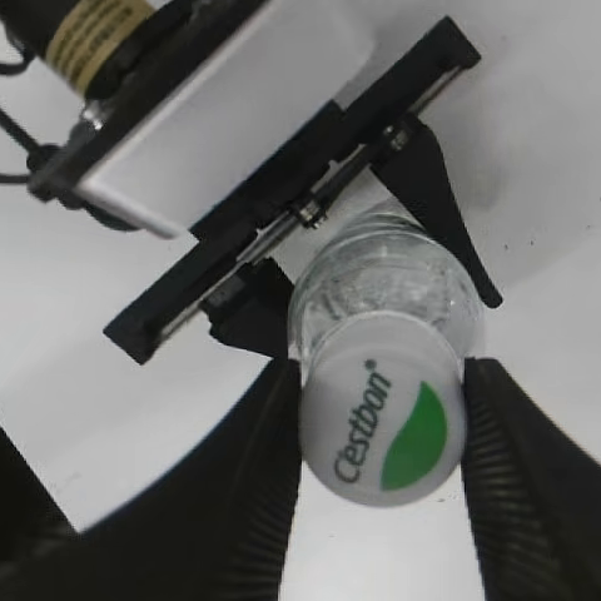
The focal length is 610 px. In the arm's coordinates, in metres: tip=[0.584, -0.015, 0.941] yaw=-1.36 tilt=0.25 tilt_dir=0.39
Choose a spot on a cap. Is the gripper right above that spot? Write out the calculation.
Cap: pixel (381, 425)
Spot straight below the gripper: (384, 406)
Gap right in the picture: about 0.000 m
Gap up in the picture: about 0.003 m
Picture right, in the arm's axes = (cos(yaw), sin(yaw)) = (cos(-1.36), sin(-1.36)) = (0.209, -0.978)
Picture up, in the arm's axes = (-sin(yaw), cos(yaw)) = (0.978, 0.209)
Move = gap right * picture right + gap up * picture up = 0.000 * (0.209, -0.978) + 0.003 * (0.978, 0.209) = (0.003, 0.001) m
New position = tip + move = (0.584, -0.015) + (0.003, 0.001) = (0.587, -0.014) m
Length of the move = sqrt(0.003^2 + 0.001^2) = 0.003 m
Lined up (within 0.02 m)? 0.003 < 0.02, so yes
